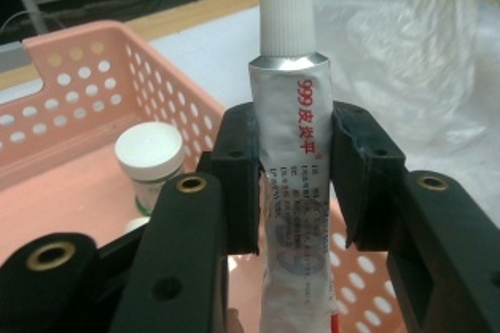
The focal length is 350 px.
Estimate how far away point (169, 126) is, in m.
0.222
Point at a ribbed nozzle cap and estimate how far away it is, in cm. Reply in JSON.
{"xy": [289, 23], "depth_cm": 9.6}
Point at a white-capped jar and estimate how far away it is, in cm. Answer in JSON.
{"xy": [150, 144], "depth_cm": 21.1}
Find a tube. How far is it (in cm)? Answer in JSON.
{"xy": [290, 80], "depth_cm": 9.7}
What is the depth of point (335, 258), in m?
0.167
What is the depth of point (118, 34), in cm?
25.4
